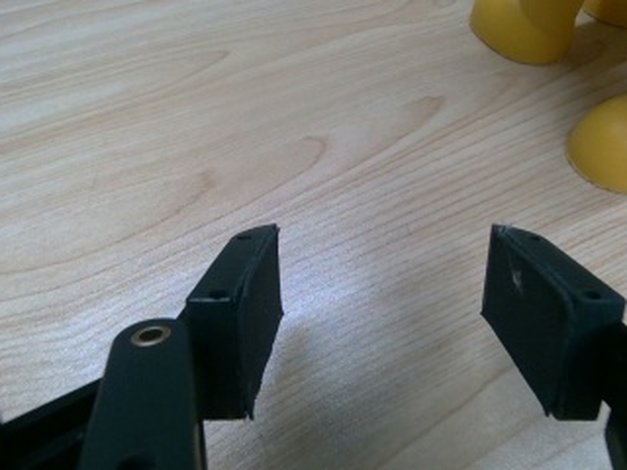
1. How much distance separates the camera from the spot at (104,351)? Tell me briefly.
Roughly 12.1 centimetres from the viewpoint.
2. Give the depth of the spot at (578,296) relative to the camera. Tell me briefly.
Close to 6.7 centimetres.
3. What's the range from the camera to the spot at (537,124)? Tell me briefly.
Depth: 15.5 centimetres.
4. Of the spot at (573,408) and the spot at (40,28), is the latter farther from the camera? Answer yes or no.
yes
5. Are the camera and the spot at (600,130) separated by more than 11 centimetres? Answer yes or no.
yes
